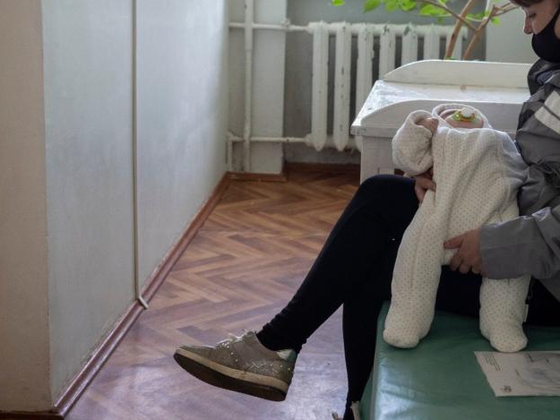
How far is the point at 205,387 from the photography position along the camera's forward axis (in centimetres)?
283

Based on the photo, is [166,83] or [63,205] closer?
[63,205]

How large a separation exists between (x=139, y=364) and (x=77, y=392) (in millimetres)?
251

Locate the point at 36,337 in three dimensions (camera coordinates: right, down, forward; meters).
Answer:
(-0.58, 0.30, 2.59)

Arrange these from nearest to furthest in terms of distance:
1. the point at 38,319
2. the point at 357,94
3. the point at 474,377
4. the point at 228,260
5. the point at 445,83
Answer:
the point at 474,377 → the point at 38,319 → the point at 445,83 → the point at 228,260 → the point at 357,94

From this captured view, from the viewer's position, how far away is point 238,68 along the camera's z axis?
517 cm

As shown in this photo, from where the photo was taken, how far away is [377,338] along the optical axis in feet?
6.72

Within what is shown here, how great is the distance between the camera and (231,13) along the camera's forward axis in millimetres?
5088

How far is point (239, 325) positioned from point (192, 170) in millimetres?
1151

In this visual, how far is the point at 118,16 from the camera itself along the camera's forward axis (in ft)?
10.0

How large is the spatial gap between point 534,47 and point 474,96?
839 millimetres

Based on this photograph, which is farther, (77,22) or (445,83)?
(445,83)

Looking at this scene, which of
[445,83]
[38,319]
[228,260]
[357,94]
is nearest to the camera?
[38,319]

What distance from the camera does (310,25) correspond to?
5.02m

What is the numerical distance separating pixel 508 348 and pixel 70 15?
1.36 meters

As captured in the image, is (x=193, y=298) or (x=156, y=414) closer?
(x=156, y=414)

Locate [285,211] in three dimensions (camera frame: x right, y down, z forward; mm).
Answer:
(24, 7, 4654)

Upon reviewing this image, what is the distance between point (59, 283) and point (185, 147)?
1.54 meters

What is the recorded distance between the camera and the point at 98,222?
2.95 meters

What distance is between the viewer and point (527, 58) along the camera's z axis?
4813mm

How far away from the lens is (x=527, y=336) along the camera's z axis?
2.01 metres

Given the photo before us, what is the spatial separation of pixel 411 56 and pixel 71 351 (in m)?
2.66

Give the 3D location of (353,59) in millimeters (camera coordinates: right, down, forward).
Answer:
(357, -732, 5154)
